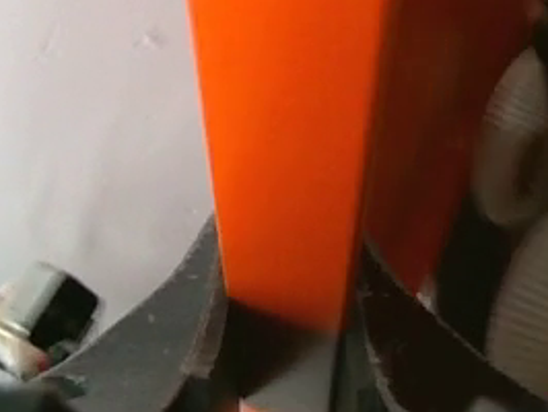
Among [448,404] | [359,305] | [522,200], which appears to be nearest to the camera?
[448,404]

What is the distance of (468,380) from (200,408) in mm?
26

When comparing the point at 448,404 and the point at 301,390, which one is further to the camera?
the point at 301,390

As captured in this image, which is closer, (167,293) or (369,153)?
(369,153)

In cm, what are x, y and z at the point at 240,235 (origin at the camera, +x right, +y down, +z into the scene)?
(-0.4, 0.3, 9.8)

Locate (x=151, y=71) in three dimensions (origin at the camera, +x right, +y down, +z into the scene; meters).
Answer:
(-0.077, -0.086, 0.509)

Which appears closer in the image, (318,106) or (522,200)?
(318,106)

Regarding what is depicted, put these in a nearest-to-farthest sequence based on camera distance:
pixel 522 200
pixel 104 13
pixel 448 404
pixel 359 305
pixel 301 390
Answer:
pixel 448 404 < pixel 359 305 < pixel 301 390 < pixel 522 200 < pixel 104 13

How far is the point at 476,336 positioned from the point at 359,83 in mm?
259

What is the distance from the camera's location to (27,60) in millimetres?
502

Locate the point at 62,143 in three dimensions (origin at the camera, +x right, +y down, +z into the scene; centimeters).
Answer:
(-13.3, -4.1, 51.7)

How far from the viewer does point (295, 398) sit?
130 millimetres

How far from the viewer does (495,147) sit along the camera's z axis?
13.64 inches

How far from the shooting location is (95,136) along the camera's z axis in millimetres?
517

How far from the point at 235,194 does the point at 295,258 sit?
12 millimetres

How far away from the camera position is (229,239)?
0.328 feet

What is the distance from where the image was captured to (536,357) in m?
0.276

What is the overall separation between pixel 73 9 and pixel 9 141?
93 mm

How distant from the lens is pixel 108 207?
20.82 inches

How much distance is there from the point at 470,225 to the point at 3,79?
31.0 centimetres

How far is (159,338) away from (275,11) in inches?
1.57

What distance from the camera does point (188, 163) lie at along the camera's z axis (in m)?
0.525

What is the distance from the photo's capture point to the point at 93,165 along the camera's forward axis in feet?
1.711
